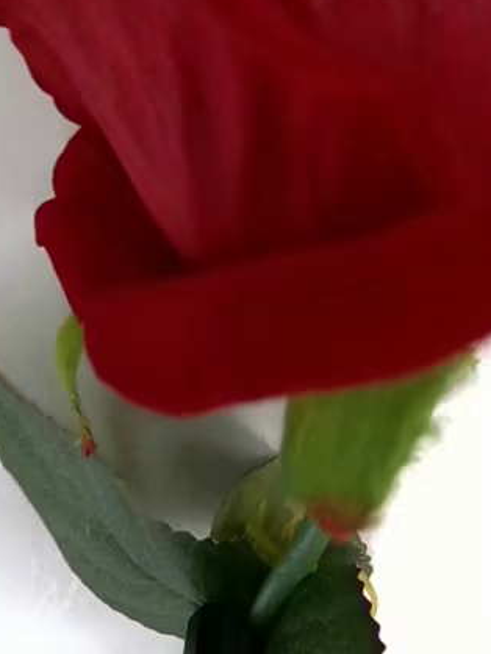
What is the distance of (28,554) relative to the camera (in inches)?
4.54

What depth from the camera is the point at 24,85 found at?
8.6cm

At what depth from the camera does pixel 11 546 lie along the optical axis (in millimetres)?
115

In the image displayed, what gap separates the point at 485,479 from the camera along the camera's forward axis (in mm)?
113

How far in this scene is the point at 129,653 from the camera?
12.5 cm

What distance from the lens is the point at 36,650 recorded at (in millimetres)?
125

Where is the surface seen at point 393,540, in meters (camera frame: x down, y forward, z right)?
(0.041, 0.117, 0.028)

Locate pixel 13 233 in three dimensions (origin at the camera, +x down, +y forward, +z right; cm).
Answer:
(-1.4, 9.4, -3.6)

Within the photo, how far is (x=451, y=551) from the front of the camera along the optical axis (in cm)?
11.9

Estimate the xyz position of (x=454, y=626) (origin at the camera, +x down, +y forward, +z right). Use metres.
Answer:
(0.061, 0.126, 0.043)

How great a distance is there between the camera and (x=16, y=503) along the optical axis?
11.0cm

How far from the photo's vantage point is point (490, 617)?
12.6cm
